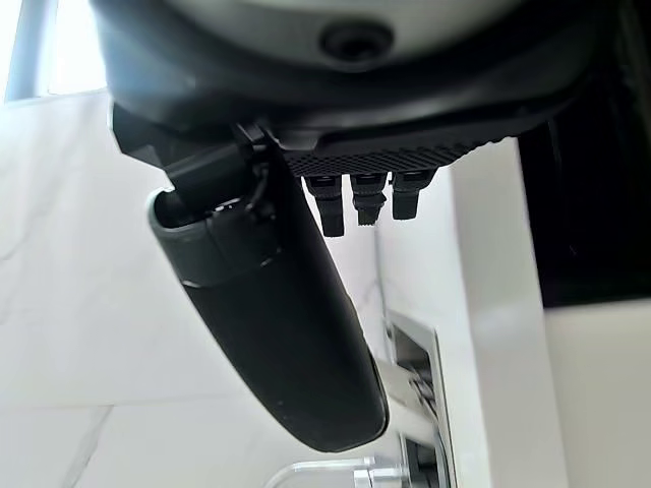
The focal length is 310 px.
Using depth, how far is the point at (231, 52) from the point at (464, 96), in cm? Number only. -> 3.8
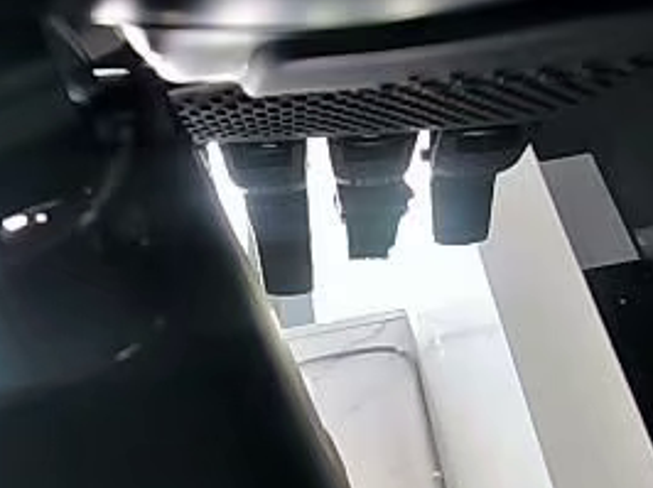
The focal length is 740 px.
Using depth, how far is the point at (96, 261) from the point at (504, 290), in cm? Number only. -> 31.8
